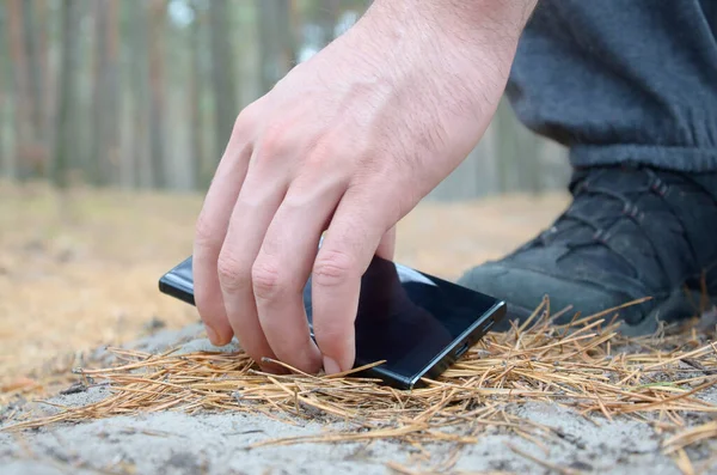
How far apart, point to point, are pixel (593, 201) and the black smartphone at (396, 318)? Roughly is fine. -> It comes to 164 millimeters.
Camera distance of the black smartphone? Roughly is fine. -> Roughly 434 millimeters.
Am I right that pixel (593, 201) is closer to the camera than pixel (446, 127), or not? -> Nope.
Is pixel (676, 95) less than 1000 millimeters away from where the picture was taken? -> Yep.
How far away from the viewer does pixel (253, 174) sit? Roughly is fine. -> Around 385 millimeters.
